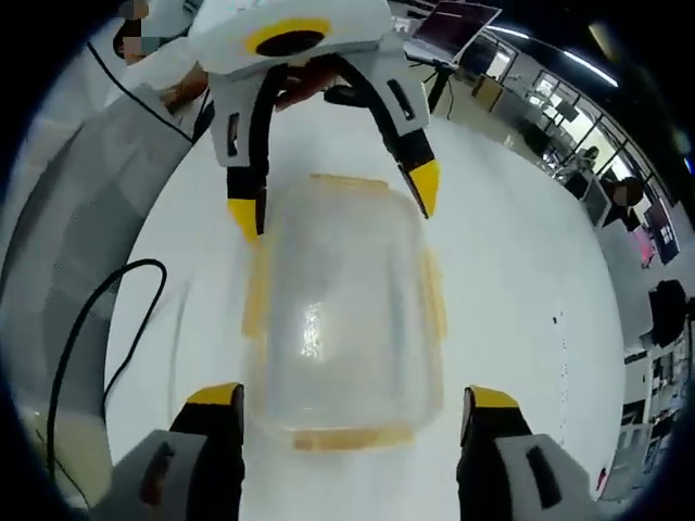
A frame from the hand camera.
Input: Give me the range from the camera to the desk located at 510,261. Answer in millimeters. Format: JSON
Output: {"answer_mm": 266}
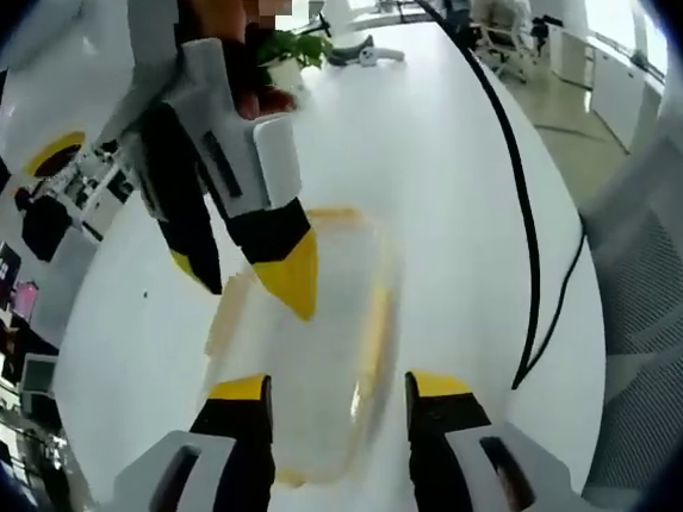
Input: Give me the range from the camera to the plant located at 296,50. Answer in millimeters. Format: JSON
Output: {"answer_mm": 453}
